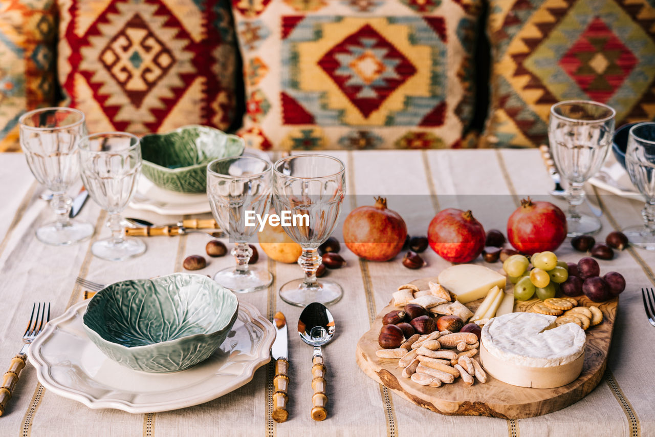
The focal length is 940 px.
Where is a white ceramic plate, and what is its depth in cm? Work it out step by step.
Location: (145, 389)
Edge pixels: (37, 369), (269, 359)
Apparent span = sqrt((269 - 37)^2 + (369 - 359)^2) = 232 px
Real span ≈ 25.4 cm
Depth = focal length * real span / apparent span = 940 * 25.4 / 232 = 102.9 cm
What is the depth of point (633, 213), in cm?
145.3
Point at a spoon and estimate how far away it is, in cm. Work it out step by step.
Location: (318, 337)
Edge pixels: (315, 302), (320, 420)
Apparent span = sqrt((320 - 315)^2 + (420 - 302)^2) = 118 px
Real span ≈ 14.1 cm
Depth = focal length * real span / apparent span = 940 * 14.1 / 118 = 112.3 cm
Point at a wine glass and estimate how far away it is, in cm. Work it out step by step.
Location: (322, 214)
Edge pixels: (308, 154), (310, 303)
Apparent span = sqrt((310 - 308)^2 + (303 - 154)^2) = 149 px
Real span ≈ 18.7 cm
Depth = focal length * real span / apparent span = 940 * 18.7 / 149 = 118.0 cm
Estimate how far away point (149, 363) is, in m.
0.998
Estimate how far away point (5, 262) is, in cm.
129.2
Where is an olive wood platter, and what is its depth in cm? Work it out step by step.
Location: (493, 389)
Edge pixels: (371, 377), (605, 367)
Apparent span = sqrt((605 - 371)^2 + (377 - 367)^2) = 234 px
Real span ≈ 25.0 cm
Depth = focal length * real span / apparent span = 940 * 25.0 / 234 = 100.4 cm
